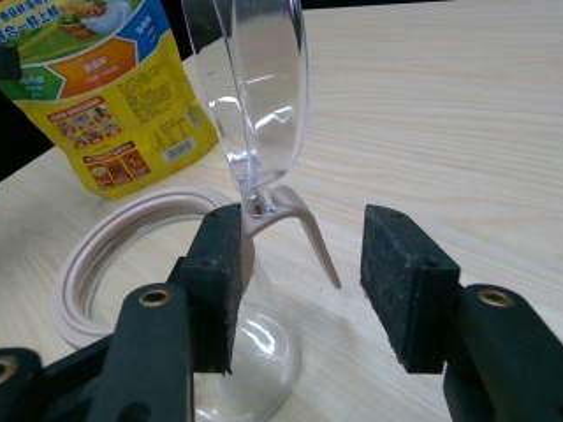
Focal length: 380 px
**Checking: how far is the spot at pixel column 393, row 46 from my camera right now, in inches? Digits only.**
17.4

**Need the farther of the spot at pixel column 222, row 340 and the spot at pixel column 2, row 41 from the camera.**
spot at pixel column 2, row 41

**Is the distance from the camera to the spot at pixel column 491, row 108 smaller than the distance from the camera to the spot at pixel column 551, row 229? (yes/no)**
no

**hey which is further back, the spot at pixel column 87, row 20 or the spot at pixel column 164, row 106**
spot at pixel column 164, row 106

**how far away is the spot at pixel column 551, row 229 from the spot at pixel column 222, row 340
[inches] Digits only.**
8.4

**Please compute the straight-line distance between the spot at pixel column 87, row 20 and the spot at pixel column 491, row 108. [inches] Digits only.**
12.5

